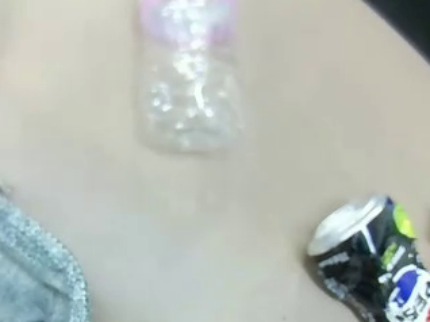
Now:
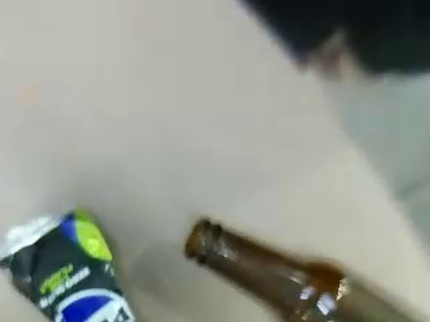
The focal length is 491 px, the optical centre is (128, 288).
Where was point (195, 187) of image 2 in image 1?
[424, 189]
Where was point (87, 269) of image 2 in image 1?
[402, 248]
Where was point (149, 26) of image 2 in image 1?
[360, 59]
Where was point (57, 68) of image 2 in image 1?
[307, 91]
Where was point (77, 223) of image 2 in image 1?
[394, 207]
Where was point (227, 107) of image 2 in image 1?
[427, 124]
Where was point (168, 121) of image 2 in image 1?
[394, 136]
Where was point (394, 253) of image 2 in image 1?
out of view
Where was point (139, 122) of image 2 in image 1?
[377, 137]
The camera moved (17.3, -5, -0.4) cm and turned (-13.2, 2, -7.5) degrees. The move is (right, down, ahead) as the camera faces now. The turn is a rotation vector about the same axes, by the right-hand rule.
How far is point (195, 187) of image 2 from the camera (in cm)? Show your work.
Match in image 1: (424, 189)
Lens distortion: too large to triangulate
Estimated depth ≈ 29.4 cm
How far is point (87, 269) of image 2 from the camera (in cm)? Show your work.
Match in image 1: (402, 248)
Lens distortion: too large to triangulate
Estimated depth ≈ 24.7 cm
